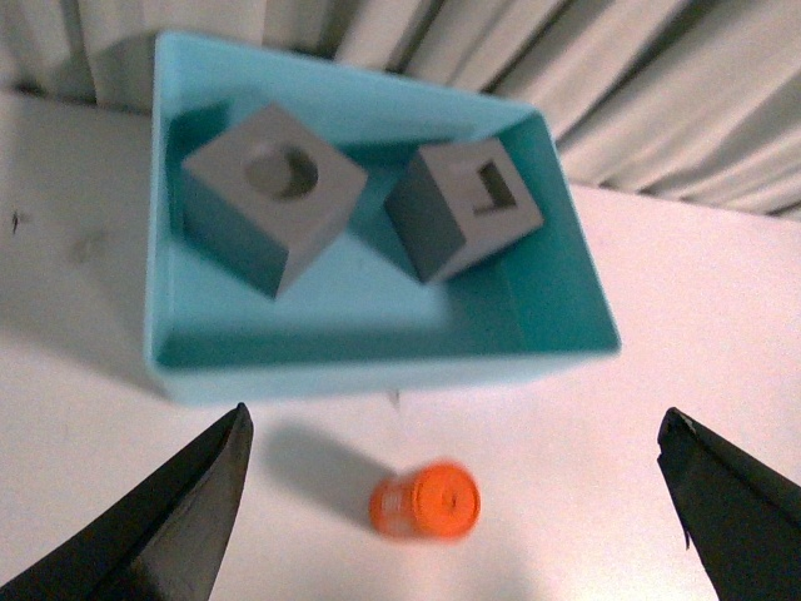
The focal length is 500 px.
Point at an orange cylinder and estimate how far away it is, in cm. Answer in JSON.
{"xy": [432, 501], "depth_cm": 28.4}
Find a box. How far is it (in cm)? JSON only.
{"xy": [207, 313], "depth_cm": 35.7}
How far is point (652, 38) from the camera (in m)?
0.40
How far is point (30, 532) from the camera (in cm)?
27.9
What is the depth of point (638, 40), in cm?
39.6
